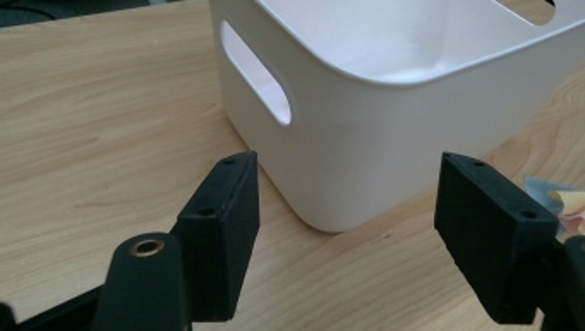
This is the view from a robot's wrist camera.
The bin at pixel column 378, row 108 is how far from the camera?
It's roughly 6.4 inches from the lens.
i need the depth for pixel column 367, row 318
Depth: 9.2 inches.
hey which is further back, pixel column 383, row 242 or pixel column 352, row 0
Pixel column 352, row 0 is the more distant one.
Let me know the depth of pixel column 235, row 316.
I'd say 9.0 inches.
